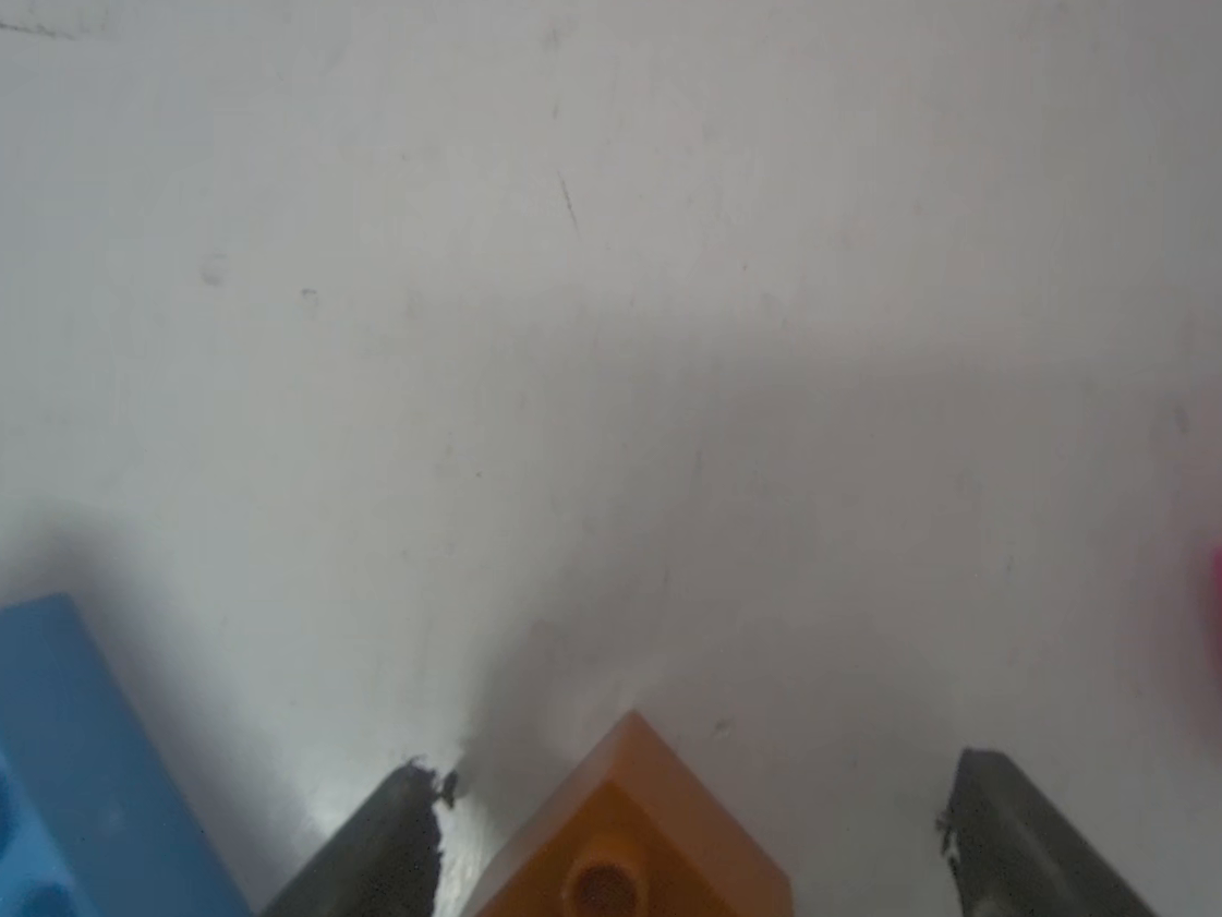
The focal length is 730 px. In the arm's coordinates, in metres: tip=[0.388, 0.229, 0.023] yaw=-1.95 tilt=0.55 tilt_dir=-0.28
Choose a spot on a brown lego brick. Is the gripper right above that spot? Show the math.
Brown lego brick: pixel (630, 899)
Spot straight below the gripper: (684, 798)
Error right in the image ≈ -0.006 m
Error up in the image ≈ -0.006 m
Image right, in the arm's axes = (cos(yaw), sin(yaw)) = (cos(-1.95), sin(-1.95)) = (-0.370, -0.929)
Image up, in the arm's axes = (-sin(yaw), cos(yaw)) = (0.929, -0.370)
Move = error right × image right + error up × image up = -0.006 × (-0.370, -0.929) + (-0.006) × (0.929, -0.370) = (-0.003, 0.008) m
Target = tip + move = (0.388, 0.229) + (-0.003, 0.008) = (0.385, 0.237) m
Length of the move = √((-0.003)² + 0.008²) = 0.009 m
Lined up (within 0.02 m)? 0.009 < 0.02, so yes
